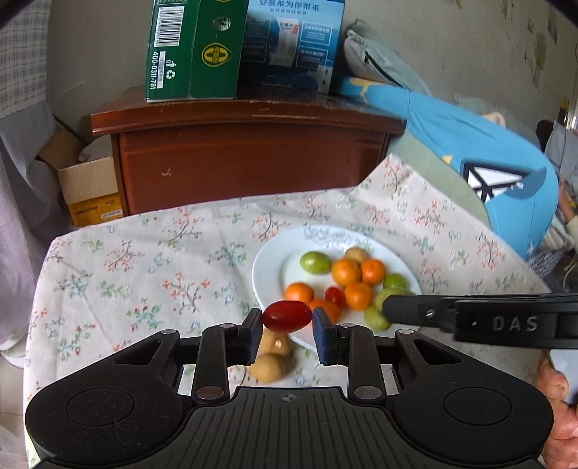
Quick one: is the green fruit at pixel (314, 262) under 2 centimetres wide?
no
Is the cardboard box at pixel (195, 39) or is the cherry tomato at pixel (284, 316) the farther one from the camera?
the cardboard box
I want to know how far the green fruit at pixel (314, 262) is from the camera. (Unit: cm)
30.0 centimetres
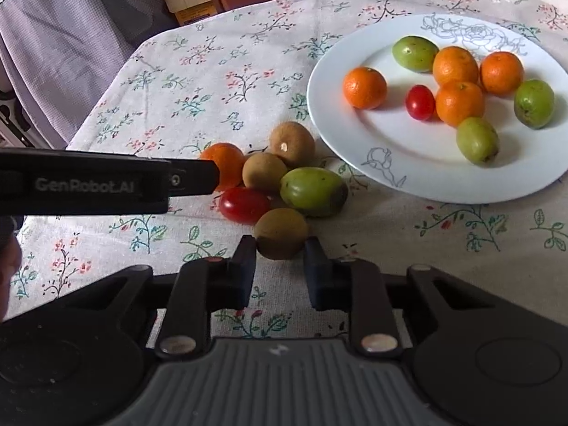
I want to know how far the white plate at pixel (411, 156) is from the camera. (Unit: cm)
18.6 centimetres
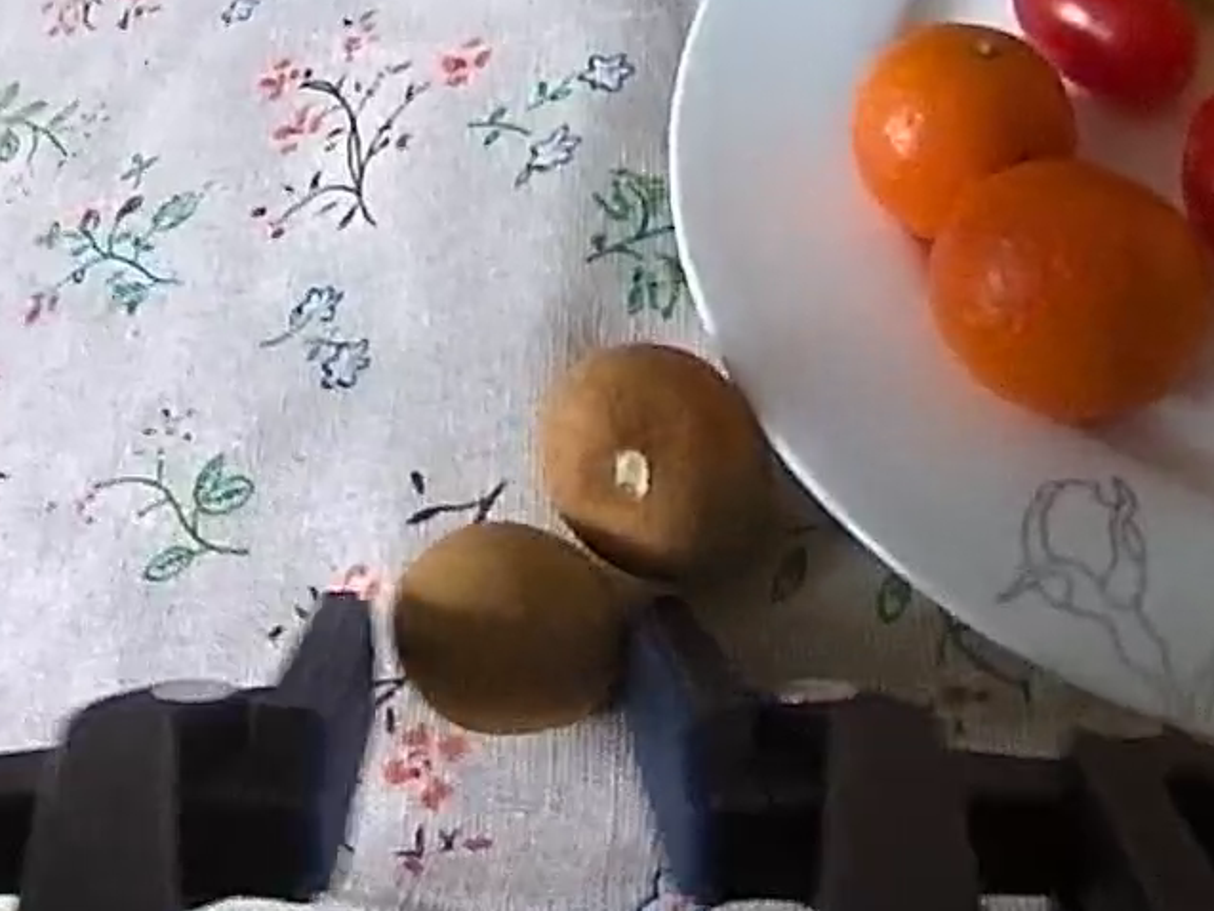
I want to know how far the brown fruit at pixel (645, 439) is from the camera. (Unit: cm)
16.2 centimetres
